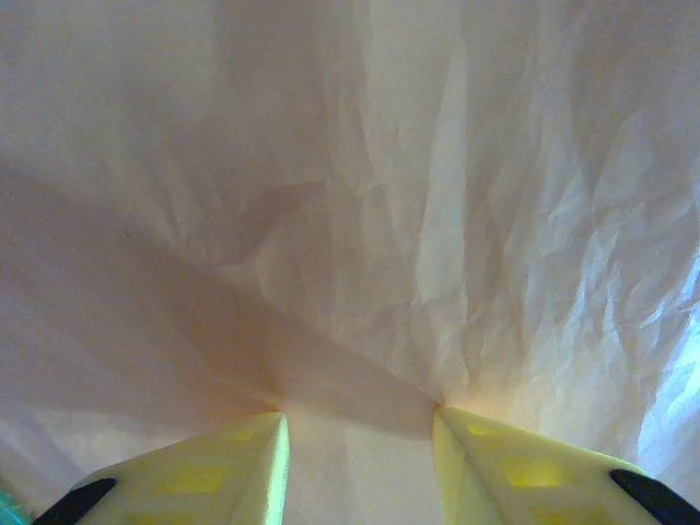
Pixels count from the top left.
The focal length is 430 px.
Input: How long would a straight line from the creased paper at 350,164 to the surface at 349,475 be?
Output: ~3.0 in
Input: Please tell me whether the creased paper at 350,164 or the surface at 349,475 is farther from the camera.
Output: the surface at 349,475
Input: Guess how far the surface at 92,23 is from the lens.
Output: ~2.3 in
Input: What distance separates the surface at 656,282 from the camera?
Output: ~2.9 in
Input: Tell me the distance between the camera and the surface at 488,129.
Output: ~2.4 in
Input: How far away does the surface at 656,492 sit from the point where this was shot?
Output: ~2.3 in
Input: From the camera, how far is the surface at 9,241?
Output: ~3.0 in
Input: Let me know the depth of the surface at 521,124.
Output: ~2.4 in
